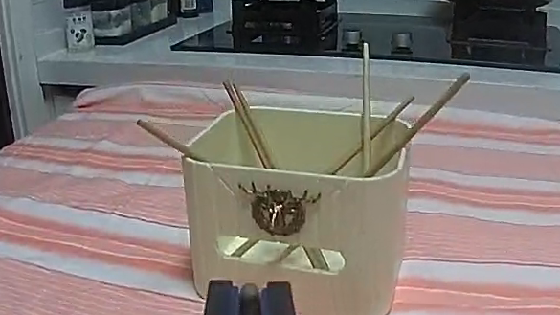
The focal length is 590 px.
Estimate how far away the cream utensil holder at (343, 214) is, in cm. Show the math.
Physical span ~ 15.9 cm
Edge pixels: (187, 209), (404, 222)
Apparent span = sqrt((404 - 187)**2 + (222 - 209)**2) = 217 px
Distance from the camera = focal length * physical span / apparent span = 590 * 15.9 / 217 = 43.2 cm
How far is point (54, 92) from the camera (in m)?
1.126
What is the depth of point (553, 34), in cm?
111.6
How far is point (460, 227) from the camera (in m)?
0.546
